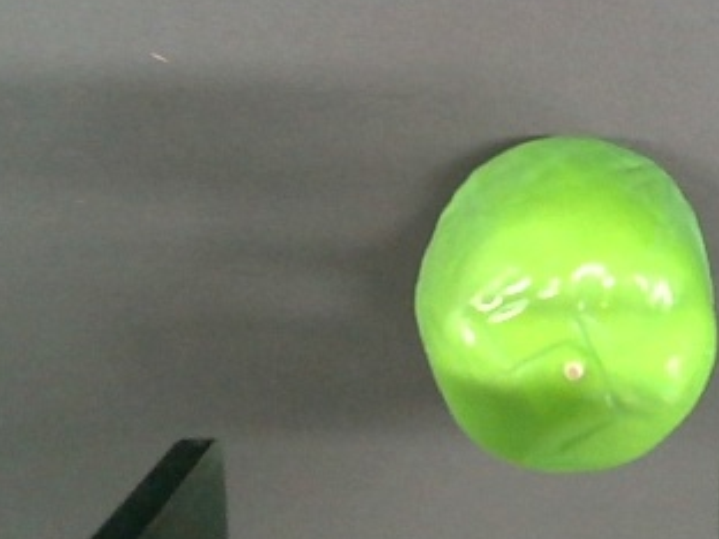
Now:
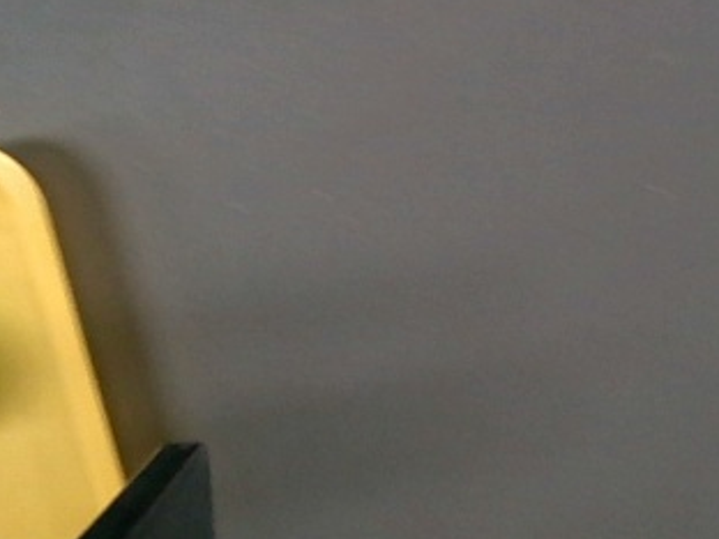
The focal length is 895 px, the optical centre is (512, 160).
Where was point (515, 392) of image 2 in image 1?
out of view
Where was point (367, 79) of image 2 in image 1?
out of view
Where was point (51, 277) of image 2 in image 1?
out of view
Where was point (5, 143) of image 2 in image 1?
out of view
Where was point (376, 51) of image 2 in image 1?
out of view
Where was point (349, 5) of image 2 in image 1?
out of view
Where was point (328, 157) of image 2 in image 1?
out of view
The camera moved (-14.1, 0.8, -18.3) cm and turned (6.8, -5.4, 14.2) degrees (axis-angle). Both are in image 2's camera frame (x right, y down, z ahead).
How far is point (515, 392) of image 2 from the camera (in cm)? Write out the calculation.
Match in image 1: out of view, so can't triangulate
Depth by eye ≈ 44.7 cm
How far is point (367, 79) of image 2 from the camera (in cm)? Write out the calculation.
Match in image 1: out of view, so can't triangulate
Depth by eye ≈ 42.5 cm
